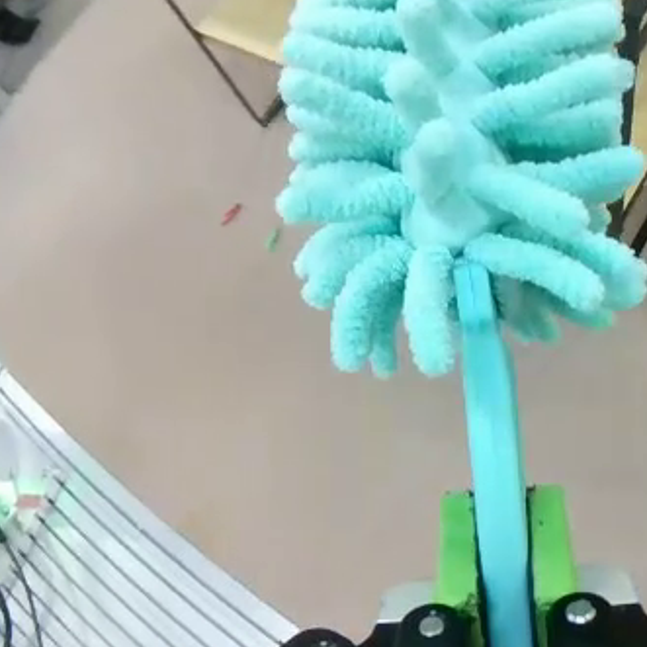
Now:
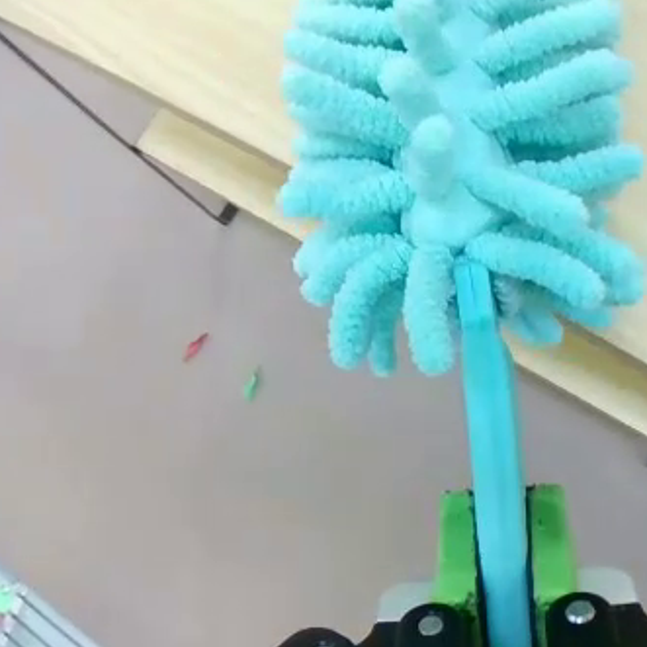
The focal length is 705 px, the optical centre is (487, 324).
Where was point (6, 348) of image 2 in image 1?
[77, 232]
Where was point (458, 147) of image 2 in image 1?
moved
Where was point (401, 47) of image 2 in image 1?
moved
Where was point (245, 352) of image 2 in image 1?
[267, 217]
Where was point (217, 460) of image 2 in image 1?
[236, 302]
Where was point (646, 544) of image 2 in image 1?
[598, 368]
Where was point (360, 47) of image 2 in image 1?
moved
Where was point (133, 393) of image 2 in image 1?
[175, 255]
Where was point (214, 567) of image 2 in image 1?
[221, 393]
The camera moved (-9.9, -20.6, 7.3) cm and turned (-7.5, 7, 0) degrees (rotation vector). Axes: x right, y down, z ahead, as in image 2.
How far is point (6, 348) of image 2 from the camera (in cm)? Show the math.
In image 1: (77, 232)
Lens distortion: too large to triangulate
Estimated depth ≈ 52.4 cm
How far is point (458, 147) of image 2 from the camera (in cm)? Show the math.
In image 1: it moved, so can't triangulate
Estimated depth ≈ 13.5 cm
